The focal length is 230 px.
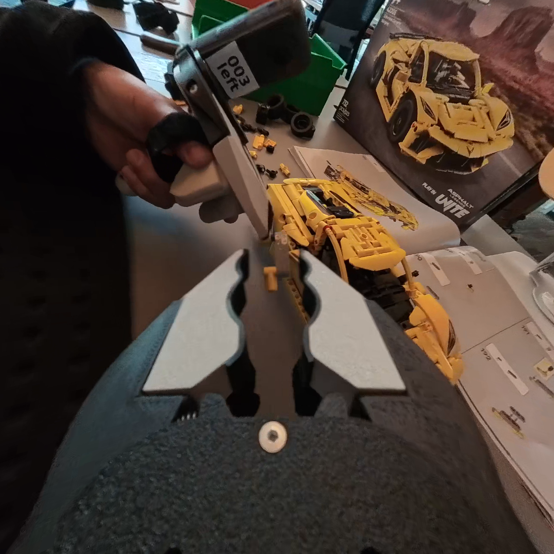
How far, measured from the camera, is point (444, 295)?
0.942 feet

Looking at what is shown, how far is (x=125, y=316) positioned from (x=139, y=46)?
633mm

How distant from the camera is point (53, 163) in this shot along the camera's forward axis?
0.698ft

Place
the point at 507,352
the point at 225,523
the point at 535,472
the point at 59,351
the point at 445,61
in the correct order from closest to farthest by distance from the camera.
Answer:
1. the point at 225,523
2. the point at 59,351
3. the point at 535,472
4. the point at 507,352
5. the point at 445,61

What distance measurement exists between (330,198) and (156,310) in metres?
0.214

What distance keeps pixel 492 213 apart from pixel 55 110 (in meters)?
2.241

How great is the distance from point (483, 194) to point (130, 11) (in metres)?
0.915

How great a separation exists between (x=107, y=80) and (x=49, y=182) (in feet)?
0.344

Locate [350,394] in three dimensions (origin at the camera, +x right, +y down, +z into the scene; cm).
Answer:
(2.0, 3.2, 6.3)

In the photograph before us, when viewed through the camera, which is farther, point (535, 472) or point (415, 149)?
point (415, 149)

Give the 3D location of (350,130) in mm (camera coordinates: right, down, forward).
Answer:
(168, -336, 533)

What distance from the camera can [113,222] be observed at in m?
0.210

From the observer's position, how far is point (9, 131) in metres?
0.179

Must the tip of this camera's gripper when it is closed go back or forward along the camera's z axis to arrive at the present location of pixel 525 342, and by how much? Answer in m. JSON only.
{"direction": "forward", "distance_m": 0.133}

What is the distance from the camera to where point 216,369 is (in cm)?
6.8

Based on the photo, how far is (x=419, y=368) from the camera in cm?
6.8

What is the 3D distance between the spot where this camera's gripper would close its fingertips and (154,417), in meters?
0.112

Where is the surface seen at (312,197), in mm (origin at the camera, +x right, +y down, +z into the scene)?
(37, -83, 242)

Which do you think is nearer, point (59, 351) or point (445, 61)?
point (59, 351)

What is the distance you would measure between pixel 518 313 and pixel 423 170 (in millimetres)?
277

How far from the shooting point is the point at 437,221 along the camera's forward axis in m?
0.363

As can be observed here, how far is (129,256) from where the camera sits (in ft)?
0.701

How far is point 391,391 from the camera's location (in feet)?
0.204

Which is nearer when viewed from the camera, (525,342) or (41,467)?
(41,467)

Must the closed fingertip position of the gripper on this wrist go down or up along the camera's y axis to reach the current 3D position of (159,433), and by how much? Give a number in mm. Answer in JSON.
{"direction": "down", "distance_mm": 49}

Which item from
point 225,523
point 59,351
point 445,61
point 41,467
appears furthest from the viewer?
point 445,61

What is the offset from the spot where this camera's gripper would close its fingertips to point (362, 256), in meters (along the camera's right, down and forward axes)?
(0.075, -0.003, 0.048)
